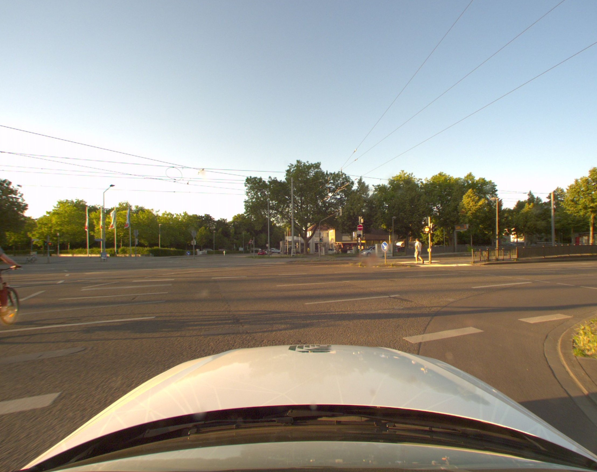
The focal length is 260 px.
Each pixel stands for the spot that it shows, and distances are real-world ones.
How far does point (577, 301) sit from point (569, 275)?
599 centimetres

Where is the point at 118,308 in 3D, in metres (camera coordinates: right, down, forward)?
(-3.84, 1.54, 5.66)

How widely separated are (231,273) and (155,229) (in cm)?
6784

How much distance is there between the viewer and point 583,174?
2224 cm

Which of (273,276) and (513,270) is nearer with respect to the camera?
(273,276)

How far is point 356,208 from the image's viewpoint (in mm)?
38799

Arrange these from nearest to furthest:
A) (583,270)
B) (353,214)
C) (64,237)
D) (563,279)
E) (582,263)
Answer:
1. (563,279)
2. (583,270)
3. (582,263)
4. (353,214)
5. (64,237)

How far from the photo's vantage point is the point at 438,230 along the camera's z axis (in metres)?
68.9

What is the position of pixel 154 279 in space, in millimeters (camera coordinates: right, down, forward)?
(-5481, 1647, 10025)

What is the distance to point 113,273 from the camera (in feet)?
39.1

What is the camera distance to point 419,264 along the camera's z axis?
1571 cm

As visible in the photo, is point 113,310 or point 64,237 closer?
point 113,310

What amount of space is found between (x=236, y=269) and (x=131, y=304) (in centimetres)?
752

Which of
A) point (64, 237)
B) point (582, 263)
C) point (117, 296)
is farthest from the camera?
point (64, 237)

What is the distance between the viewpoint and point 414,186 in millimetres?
43874

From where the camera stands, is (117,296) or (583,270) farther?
(583,270)

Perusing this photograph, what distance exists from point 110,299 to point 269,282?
4.43 m

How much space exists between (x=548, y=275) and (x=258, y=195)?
43.6 meters

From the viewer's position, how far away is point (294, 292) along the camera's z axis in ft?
23.8

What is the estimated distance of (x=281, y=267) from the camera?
559 inches

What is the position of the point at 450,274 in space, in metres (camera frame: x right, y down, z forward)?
(6.31, 1.58, 10.56)

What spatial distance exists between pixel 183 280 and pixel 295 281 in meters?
4.30

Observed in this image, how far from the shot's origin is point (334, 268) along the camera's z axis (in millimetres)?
13401
